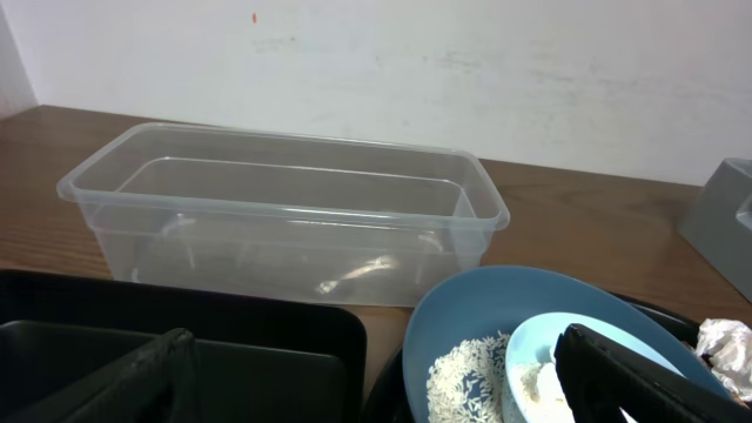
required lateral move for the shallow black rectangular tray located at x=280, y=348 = Left
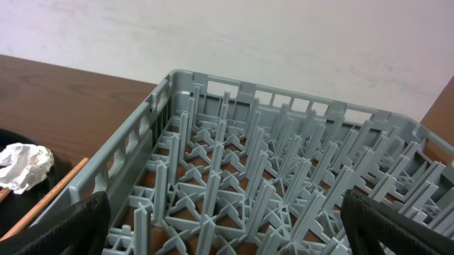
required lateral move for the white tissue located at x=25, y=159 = Left
